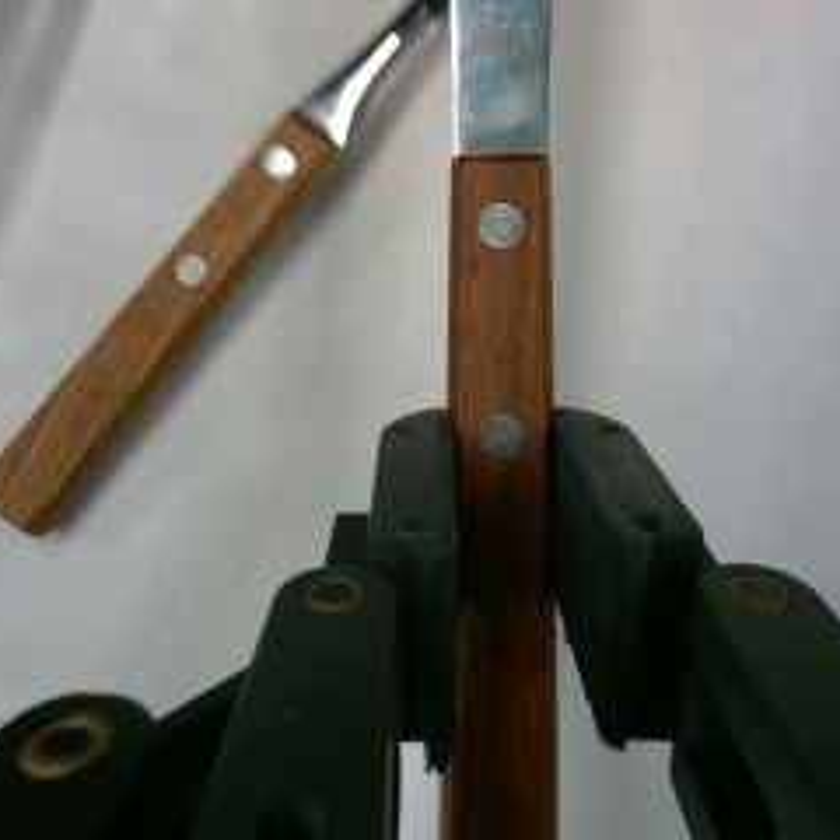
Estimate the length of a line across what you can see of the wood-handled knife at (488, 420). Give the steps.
Physical span ≈ 1.1 cm
Edges: (453, 420), (551, 420)
Span in the image = 551 − 453 = 98 px
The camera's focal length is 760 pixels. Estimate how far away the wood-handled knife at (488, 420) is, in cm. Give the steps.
Distance = focal length × physical span / span in the image = 760 × 1.1 / 98 = 8.5 cm
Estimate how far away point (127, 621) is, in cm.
15.4
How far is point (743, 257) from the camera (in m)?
0.16
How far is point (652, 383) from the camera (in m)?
0.15
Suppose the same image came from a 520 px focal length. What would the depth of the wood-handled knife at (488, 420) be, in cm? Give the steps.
Distance = focal length × physical span / span in the image = 520 × 1.1 / 98 = 5.8 cm
